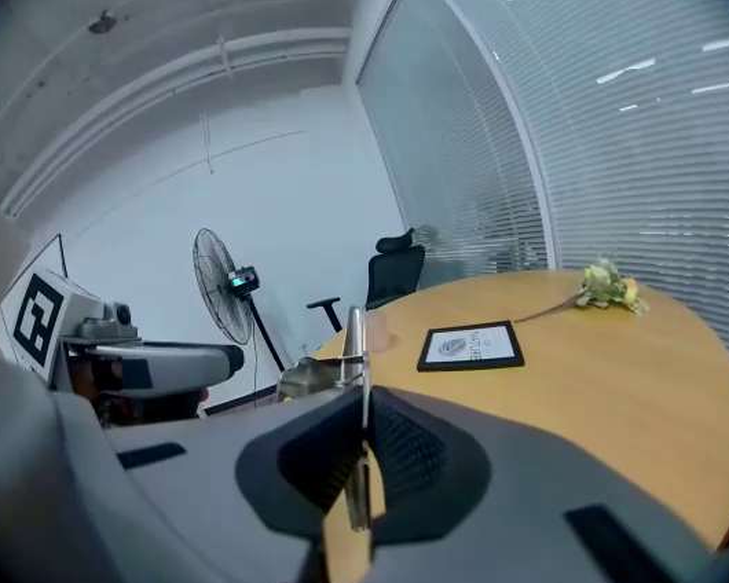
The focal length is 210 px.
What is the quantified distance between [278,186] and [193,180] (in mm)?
747

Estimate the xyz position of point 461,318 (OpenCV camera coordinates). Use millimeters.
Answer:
(268, 75, 540)

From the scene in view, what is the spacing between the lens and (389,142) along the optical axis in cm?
128.8

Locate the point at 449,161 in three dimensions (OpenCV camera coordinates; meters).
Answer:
(0.431, -0.666, 0.908)

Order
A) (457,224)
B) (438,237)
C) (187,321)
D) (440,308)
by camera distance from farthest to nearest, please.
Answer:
(187,321), (438,237), (457,224), (440,308)

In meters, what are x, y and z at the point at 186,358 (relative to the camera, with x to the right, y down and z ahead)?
(-0.111, 0.042, 0.104)

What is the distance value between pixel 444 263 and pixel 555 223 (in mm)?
760

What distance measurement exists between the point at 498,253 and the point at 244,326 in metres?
1.613

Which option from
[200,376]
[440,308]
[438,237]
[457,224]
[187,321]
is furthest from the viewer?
[187,321]

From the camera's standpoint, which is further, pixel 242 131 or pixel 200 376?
pixel 242 131

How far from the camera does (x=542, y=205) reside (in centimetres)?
55.9

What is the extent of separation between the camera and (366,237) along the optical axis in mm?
1668

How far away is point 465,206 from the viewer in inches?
37.00

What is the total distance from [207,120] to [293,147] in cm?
88.3

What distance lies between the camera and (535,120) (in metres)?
0.434

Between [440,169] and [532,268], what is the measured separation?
2.274 feet

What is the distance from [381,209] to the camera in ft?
5.373

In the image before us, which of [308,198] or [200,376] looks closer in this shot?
[200,376]

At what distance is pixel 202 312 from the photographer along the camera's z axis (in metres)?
1.453

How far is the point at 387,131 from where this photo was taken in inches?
49.47

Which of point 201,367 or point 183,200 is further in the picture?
point 183,200

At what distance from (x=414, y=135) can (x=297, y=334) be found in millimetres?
1691

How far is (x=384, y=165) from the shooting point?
1.519 meters
